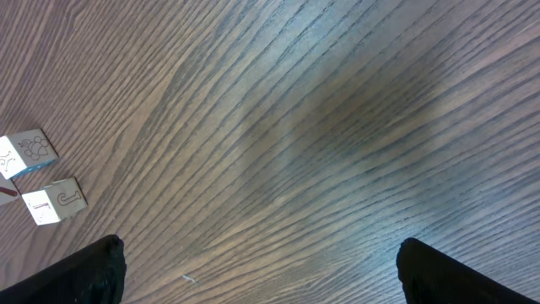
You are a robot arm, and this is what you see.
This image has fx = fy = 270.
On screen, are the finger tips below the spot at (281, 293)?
no

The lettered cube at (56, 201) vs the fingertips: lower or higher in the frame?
higher

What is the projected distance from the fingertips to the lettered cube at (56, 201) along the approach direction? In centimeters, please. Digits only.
12.2

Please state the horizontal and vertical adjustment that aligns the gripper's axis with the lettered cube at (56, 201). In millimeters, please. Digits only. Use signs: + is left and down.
183, 66

